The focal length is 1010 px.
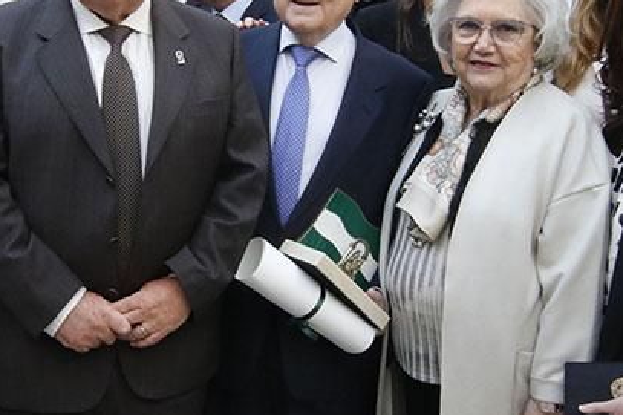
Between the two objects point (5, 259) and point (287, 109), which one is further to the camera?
point (287, 109)

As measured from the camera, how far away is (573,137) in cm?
223

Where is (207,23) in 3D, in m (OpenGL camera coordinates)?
(-0.23, 0.41, -2.26)

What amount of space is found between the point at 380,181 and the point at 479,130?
28cm

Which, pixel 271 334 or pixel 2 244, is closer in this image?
pixel 2 244

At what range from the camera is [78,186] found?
203 cm

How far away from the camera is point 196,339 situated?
2.22 meters

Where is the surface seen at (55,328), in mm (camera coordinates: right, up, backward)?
(-510, -241, -2005)

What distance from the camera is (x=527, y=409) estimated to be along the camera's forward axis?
225 centimetres

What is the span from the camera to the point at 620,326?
2152 mm

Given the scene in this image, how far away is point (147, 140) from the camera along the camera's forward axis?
208 cm

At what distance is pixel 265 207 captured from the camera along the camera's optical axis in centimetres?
242

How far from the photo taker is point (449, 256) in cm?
224

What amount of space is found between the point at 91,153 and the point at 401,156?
818 millimetres

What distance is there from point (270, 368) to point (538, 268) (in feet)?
2.30

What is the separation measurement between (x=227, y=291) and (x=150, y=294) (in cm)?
43

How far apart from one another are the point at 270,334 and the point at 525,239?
666 millimetres

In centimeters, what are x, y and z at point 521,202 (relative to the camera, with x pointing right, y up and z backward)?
(45, 1, -219)

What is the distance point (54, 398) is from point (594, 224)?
3.92ft

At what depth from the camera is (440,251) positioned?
2.30 m

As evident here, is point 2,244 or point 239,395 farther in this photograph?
point 239,395
